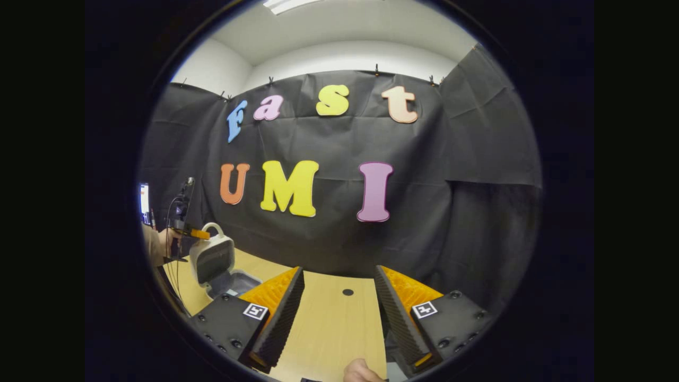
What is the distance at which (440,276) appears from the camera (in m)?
0.720

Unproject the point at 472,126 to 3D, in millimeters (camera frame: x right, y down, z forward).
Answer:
(673, -394, 586)

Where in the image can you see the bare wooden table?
(329, 329)

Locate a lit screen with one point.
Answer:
[144, 199]

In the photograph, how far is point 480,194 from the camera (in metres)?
0.599

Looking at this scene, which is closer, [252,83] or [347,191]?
[347,191]

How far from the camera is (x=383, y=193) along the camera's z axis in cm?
75.9

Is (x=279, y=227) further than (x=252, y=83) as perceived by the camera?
No

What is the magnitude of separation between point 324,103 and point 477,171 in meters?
0.927

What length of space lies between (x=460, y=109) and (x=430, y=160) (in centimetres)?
42.3

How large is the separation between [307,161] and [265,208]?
0.381m

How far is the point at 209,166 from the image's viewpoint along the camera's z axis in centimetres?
99.6

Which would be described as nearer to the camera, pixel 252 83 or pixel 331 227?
pixel 331 227

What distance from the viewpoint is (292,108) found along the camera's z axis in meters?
0.894

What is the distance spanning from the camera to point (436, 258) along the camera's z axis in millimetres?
752

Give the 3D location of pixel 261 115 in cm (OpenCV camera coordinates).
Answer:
(-55.1, -60.4, 92.3)

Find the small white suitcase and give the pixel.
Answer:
(212, 260)

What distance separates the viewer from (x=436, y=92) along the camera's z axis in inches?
30.95

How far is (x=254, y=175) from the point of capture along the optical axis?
35.42 inches

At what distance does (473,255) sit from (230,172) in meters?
1.534
